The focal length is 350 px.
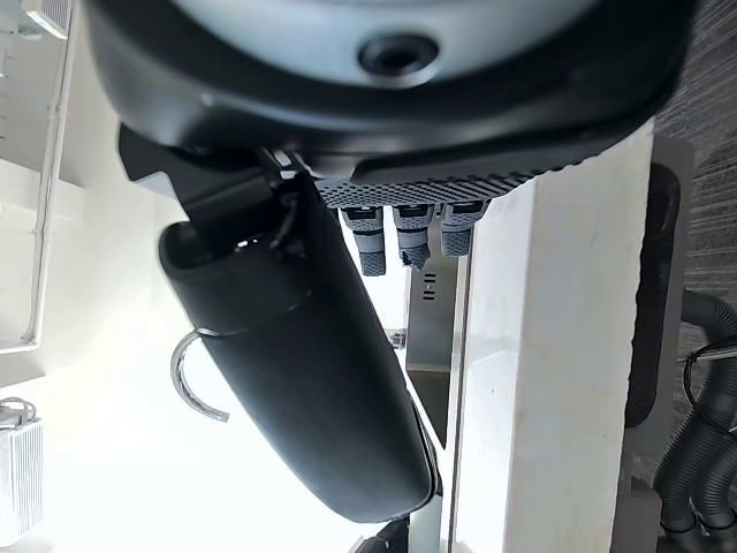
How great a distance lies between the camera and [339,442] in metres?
0.072

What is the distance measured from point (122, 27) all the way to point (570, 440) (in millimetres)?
205

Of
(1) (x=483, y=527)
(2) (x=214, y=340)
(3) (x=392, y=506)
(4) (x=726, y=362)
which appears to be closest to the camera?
(2) (x=214, y=340)

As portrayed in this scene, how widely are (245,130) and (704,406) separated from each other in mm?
634

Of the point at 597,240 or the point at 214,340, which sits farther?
the point at 597,240

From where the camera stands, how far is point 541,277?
0.164 meters

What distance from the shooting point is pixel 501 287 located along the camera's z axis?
19.3cm

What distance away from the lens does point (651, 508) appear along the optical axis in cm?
31.6

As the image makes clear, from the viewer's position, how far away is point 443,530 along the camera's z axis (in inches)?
11.08

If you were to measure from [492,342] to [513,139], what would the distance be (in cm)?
16.8

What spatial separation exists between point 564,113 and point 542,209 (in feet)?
0.420

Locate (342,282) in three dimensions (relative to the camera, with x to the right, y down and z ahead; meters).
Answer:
(-0.004, -0.001, 0.063)

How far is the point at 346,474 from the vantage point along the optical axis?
7.7 cm

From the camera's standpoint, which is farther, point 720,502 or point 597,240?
point 720,502

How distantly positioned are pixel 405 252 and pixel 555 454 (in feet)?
0.398

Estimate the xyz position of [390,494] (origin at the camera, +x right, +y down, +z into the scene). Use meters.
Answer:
(0.006, 0.049, 0.084)

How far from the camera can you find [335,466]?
2.98 inches

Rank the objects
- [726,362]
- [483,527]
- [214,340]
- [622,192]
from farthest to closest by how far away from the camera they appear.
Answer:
[726,362], [483,527], [622,192], [214,340]

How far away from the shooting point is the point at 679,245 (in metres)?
0.297

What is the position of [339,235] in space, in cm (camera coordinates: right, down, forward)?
(-0.5, -1.0, 6.6)

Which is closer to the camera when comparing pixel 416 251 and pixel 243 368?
pixel 243 368

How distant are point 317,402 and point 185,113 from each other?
51 millimetres

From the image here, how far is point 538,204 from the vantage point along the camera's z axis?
0.162 meters
